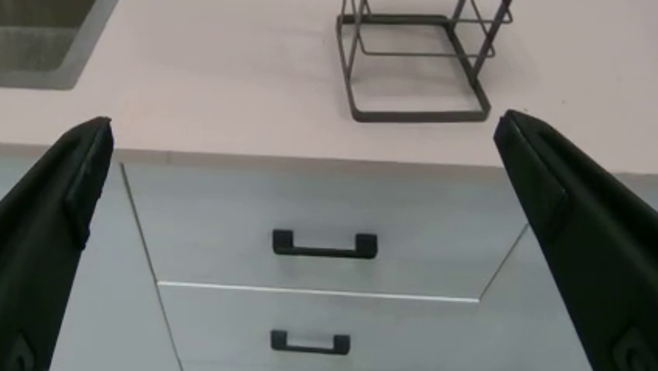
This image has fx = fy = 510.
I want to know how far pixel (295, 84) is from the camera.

approximately 449 mm

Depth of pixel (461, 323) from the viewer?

approximately 641 mm

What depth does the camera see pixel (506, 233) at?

approximately 503 mm

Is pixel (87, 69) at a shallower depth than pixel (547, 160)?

no

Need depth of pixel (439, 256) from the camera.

approximately 529 mm

